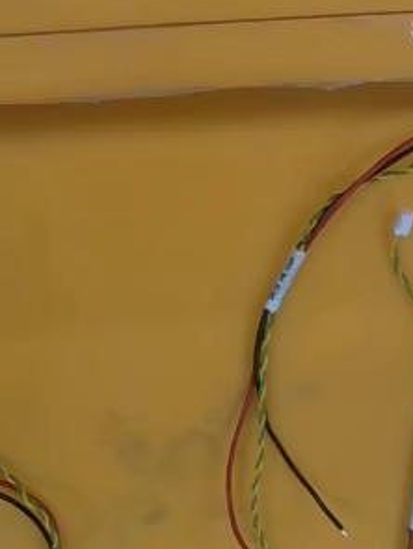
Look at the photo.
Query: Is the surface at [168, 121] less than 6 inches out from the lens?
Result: no
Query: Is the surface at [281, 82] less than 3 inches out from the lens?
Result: no
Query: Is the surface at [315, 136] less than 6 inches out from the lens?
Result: no
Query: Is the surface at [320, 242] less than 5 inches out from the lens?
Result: no
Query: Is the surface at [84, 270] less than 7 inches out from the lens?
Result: no
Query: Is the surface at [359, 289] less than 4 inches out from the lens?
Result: no
